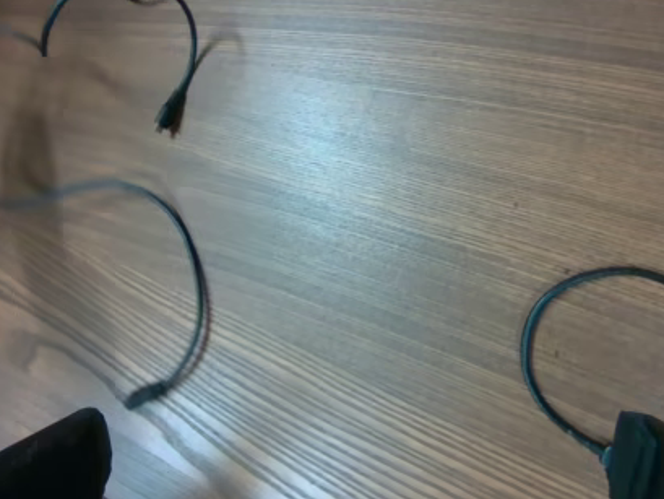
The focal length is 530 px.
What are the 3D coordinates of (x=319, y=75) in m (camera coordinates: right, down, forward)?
(-0.010, -0.151, 0.457)

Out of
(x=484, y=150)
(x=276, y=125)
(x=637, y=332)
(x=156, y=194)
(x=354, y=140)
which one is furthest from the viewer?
(x=156, y=194)

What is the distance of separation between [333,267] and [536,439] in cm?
19.8

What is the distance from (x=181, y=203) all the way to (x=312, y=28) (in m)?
0.20

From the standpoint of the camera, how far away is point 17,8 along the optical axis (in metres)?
0.65

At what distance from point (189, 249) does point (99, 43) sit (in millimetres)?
266

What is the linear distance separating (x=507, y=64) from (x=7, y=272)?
1.860ft

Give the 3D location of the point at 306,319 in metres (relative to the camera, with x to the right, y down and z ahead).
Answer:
(-0.020, 0.058, 0.439)

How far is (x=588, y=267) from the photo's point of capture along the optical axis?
348mm

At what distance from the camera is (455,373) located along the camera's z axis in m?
0.38

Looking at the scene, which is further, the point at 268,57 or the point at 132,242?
the point at 132,242

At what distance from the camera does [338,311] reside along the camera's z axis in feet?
1.40

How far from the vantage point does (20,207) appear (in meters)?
0.61

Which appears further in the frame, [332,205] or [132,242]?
[132,242]

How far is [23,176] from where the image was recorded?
2.021 feet

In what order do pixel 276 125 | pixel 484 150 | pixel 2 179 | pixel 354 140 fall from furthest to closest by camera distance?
pixel 2 179 → pixel 276 125 → pixel 354 140 → pixel 484 150

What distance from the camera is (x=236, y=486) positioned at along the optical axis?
45.4cm

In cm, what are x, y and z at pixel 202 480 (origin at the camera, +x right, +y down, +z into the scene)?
(-11.2, 20.2, 47.0)

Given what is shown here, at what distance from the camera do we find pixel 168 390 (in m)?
0.50

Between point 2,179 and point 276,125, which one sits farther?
point 2,179

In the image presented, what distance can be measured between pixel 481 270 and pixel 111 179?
15.24 inches

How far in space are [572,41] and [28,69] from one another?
59.1 centimetres

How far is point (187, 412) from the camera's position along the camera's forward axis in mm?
484
